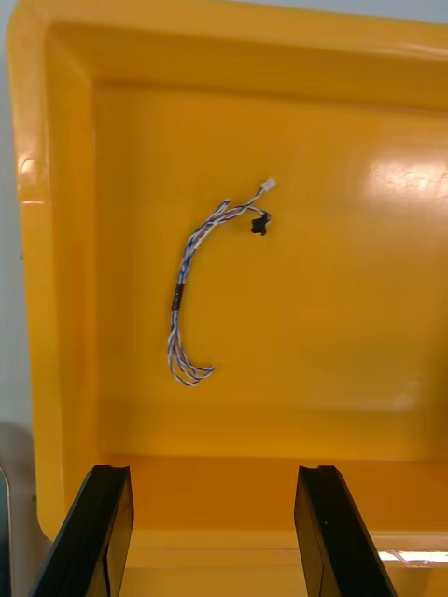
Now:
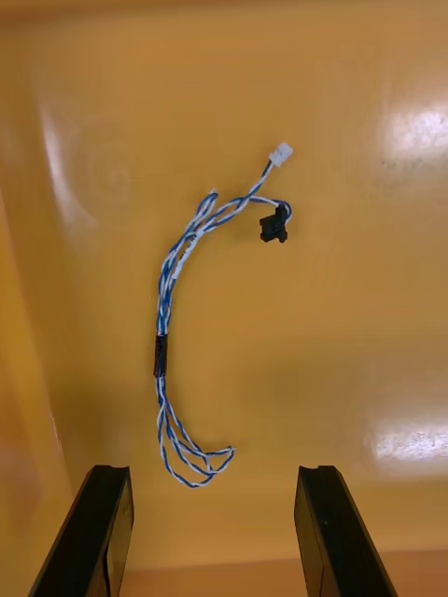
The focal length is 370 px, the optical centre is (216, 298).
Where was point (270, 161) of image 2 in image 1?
[261, 188]
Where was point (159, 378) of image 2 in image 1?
[174, 311]
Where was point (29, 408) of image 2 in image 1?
[89, 318]
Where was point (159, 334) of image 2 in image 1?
[179, 282]
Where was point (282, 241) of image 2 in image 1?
[263, 234]
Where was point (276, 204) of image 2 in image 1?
[262, 213]
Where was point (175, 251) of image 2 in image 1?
[198, 232]
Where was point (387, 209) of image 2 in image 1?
[327, 226]
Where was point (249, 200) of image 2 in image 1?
[247, 208]
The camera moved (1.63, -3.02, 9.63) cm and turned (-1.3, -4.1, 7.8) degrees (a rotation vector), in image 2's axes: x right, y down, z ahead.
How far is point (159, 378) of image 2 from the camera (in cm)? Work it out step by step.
In image 1: (174, 311)
Lens distortion: small
Corrected for the turn = (174, 311) rotated by (1.3, 4.1, -7.8) degrees = (202, 306)
Parallax in y = 306 - 378 = -72 px
Pixels from centre = 306 - 298 = 8 px
Depth = (focal length * move down - pixels from centre * move ahead) / parallax = (370 * (-3.02) - 8 * 9.63) / (-72) = (-1117.4 - 77.04) / (-72) = -1194.44 / (-72) = 16.6 cm
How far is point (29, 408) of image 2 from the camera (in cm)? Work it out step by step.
In image 1: (89, 318)
Lens distortion: small
Corrected for the turn = (89, 318) rotated by (1.3, 4.1, -7.8) degrees = (121, 324)
Parallax in x = 121 - 29 = 92 px
Pixels from centre = 121 - 216 = -95 px
Depth = (focal length * move right - pixels from centre * move ahead) / parallax = (370 * 1.63 - (-95) * 9.63) / 92 = (603.1 - (-914.85)) / 92 = 1517.95 / 92 = 16.5 cm
